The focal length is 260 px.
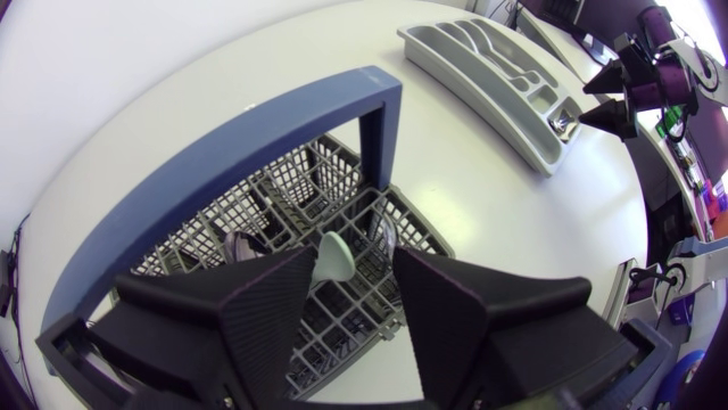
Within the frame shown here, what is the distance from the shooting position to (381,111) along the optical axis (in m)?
0.098

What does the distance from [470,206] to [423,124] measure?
5.41 inches

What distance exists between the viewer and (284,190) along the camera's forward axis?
6.20 inches

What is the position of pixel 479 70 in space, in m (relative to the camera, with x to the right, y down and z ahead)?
(0.224, -0.206, 0.387)

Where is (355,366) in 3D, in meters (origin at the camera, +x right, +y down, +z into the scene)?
(0.002, 0.175, 0.207)

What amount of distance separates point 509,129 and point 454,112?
93mm

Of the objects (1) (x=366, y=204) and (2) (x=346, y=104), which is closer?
(2) (x=346, y=104)

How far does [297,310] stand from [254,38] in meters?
0.586

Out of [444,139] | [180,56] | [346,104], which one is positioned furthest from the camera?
[180,56]

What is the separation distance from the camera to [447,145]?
1.119 feet

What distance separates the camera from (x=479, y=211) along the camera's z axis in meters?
0.292

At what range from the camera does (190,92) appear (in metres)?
0.391

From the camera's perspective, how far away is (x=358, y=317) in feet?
0.428

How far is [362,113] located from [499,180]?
30.4cm

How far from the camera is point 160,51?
382 millimetres

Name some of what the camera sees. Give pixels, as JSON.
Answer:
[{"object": "pale utensil", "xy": [336, 256]}]

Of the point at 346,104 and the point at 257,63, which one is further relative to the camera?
the point at 257,63

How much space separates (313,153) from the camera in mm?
182
